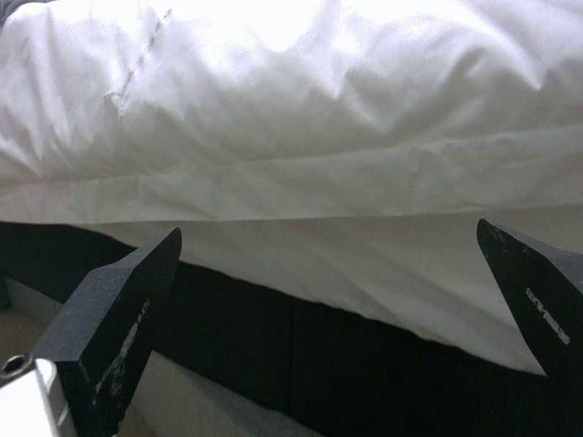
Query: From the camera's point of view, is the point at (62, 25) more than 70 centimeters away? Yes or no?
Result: No.
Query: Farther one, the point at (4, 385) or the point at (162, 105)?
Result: The point at (162, 105).
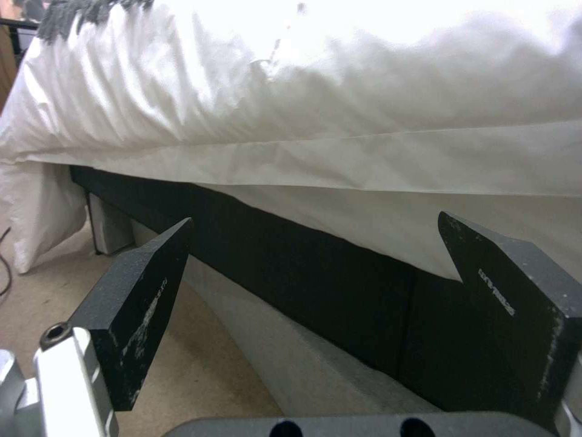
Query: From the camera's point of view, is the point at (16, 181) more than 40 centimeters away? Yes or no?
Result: Yes.
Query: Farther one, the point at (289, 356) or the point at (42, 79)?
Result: The point at (42, 79).
